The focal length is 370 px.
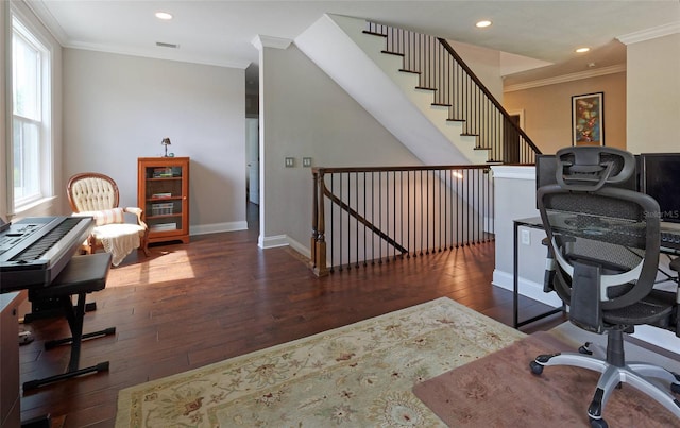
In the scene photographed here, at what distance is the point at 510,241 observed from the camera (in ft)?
10.5

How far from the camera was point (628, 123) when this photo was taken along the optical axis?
473 cm

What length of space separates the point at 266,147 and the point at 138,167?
5.58 feet

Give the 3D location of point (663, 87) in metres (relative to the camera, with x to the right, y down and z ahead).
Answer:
(3.86, -1.51, 4.39)

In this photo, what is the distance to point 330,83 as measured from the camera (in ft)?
17.1

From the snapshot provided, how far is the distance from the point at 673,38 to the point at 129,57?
22.2 feet

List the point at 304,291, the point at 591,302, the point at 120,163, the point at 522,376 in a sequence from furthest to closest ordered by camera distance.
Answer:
the point at 120,163 > the point at 304,291 > the point at 522,376 > the point at 591,302

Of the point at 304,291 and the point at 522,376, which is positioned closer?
the point at 522,376

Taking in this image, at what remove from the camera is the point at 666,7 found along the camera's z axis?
3762 mm

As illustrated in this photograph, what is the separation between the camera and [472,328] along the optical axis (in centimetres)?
244

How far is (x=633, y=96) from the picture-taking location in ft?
15.3

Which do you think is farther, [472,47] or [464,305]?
[472,47]

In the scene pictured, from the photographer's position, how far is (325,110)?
520cm

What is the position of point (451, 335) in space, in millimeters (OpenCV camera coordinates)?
(712, 777, 2365)

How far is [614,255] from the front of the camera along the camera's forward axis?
1605 millimetres

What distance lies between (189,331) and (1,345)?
1.26m

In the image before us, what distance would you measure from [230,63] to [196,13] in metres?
1.89

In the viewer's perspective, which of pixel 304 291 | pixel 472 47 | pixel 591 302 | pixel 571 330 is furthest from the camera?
pixel 472 47

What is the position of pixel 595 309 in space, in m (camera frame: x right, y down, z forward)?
(1.11, 0.41, 1.60)

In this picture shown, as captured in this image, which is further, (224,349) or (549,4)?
(549,4)

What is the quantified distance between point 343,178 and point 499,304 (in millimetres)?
3126

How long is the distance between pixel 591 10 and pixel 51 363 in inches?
214

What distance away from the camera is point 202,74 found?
545 centimetres
